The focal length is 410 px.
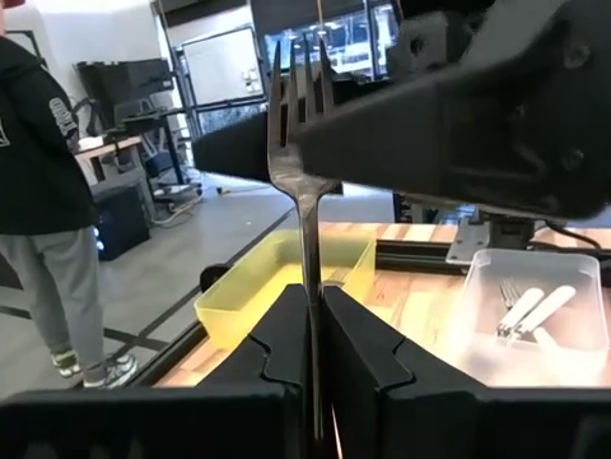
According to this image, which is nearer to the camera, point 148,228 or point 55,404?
point 55,404

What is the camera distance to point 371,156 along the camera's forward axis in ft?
0.331

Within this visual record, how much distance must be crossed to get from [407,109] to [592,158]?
0.050 meters

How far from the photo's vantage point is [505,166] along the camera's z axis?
0.371 ft

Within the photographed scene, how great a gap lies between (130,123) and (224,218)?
1.347 m

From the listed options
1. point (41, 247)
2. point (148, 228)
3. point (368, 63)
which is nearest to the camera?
point (41, 247)

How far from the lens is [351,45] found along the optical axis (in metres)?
4.232

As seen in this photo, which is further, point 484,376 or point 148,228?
point 148,228

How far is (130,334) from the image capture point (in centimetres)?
214.0

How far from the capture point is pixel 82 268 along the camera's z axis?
1.490 meters

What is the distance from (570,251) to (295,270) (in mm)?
402

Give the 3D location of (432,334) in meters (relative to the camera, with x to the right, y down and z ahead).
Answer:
(0.150, 0.125, 0.502)

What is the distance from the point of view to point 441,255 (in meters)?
0.648

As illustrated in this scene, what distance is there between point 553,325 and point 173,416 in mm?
531

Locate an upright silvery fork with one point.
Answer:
(298,142)

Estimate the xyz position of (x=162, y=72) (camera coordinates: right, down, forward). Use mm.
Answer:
(-1477, -1616, 4143)

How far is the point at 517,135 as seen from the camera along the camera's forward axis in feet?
0.384

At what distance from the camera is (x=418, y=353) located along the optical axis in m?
0.070
